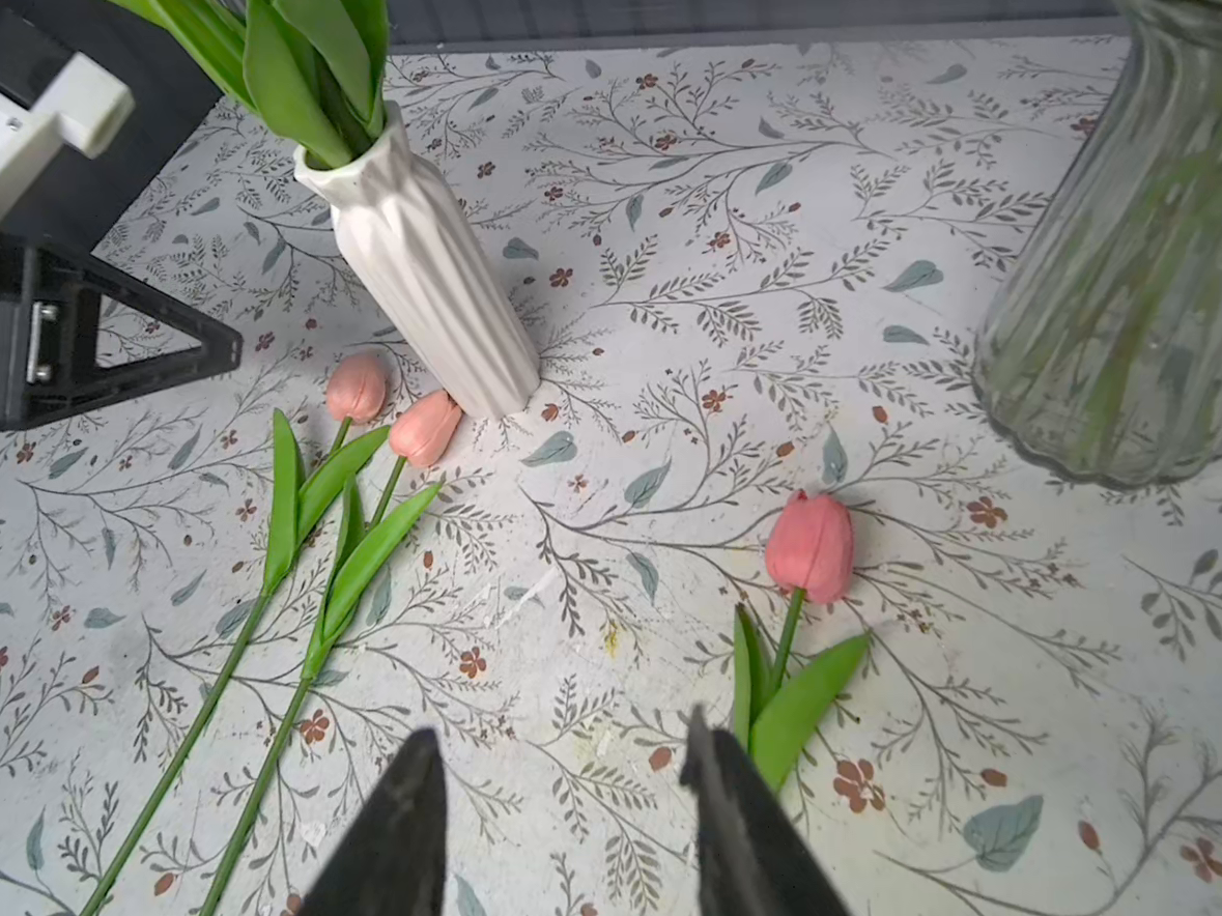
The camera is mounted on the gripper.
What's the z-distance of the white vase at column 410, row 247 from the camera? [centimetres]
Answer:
32.1 cm.
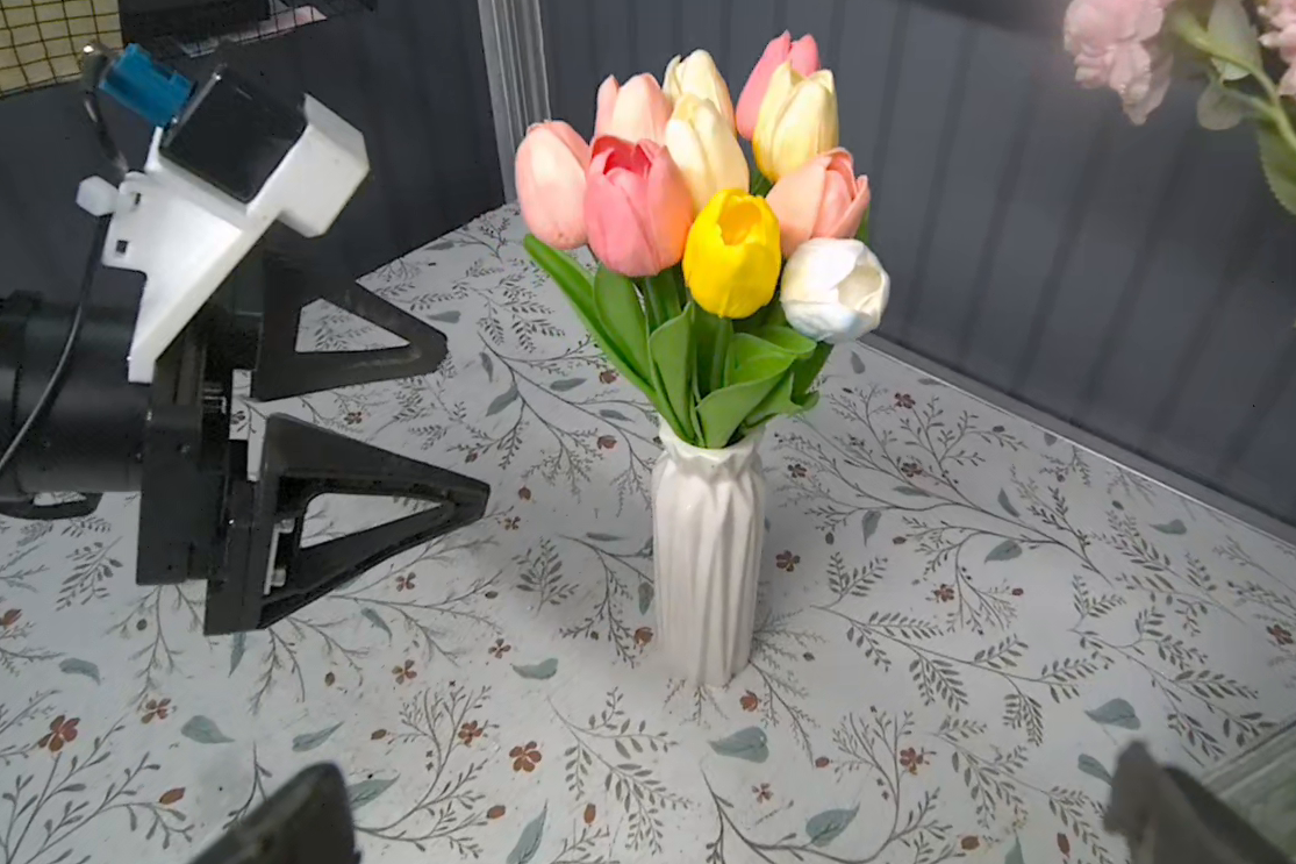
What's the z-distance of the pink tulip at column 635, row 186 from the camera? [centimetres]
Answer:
24.7 cm.
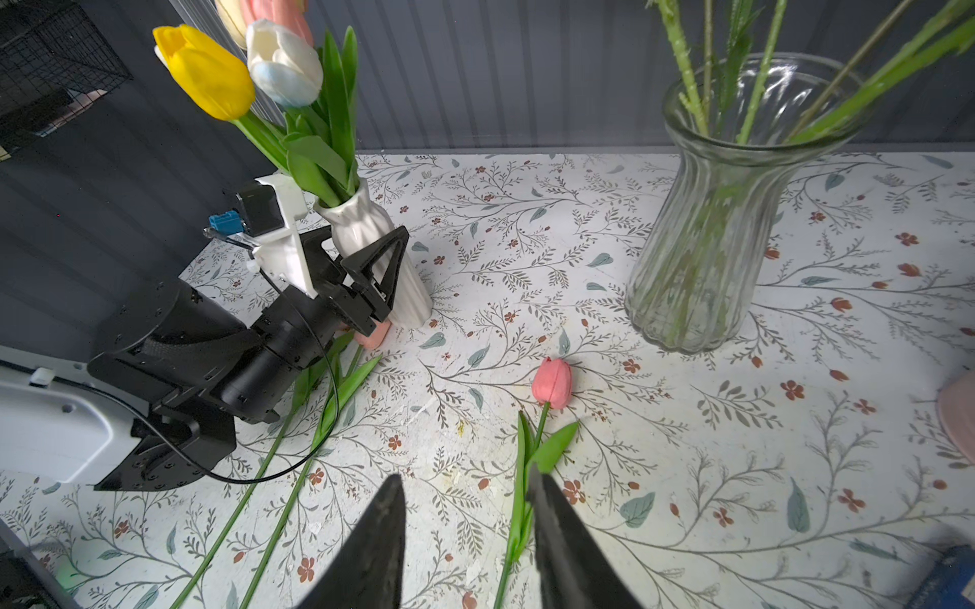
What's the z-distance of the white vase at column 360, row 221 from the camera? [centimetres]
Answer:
32.2 cm.
